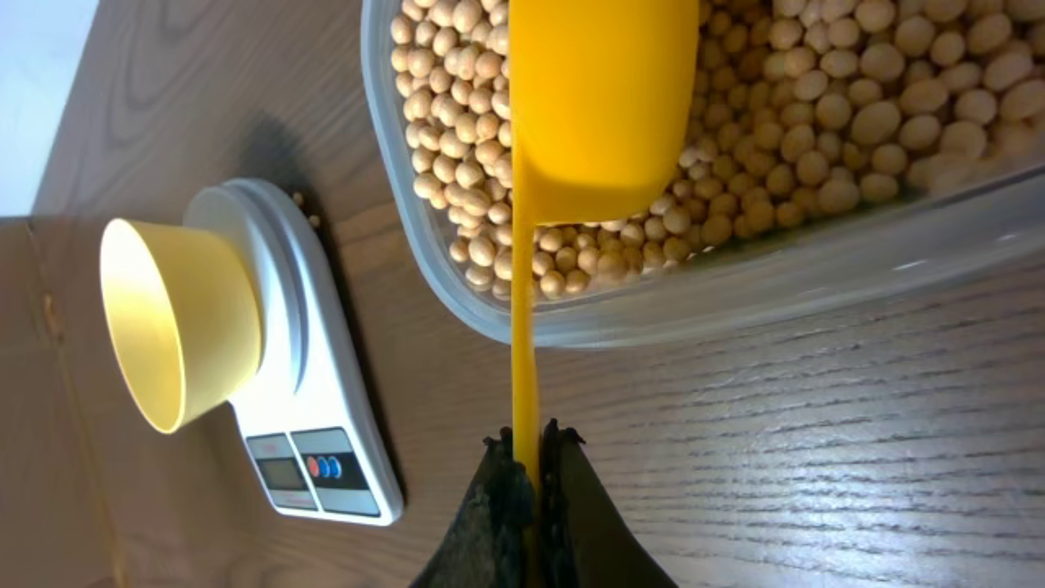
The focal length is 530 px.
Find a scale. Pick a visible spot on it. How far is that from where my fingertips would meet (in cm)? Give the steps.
Where the fingertips would meet: pixel (516, 485), depth ≈ 9.5 cm
Scale: pixel (311, 435), depth ≈ 31.3 cm
Ahead = object depth - fingertip depth = 31.3 - 9.5 = 21.8 cm
Right of the fingertips ≈ -12.2 cm
Down from the fingertips ≈ 5.1 cm
Distance = √(ahead² + right² + down²) = √(21.8² + (-12.2)² + 5.1²) = 25.5 cm
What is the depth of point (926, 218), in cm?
7.7
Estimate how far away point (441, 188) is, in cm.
13.8
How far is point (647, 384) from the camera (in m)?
0.189
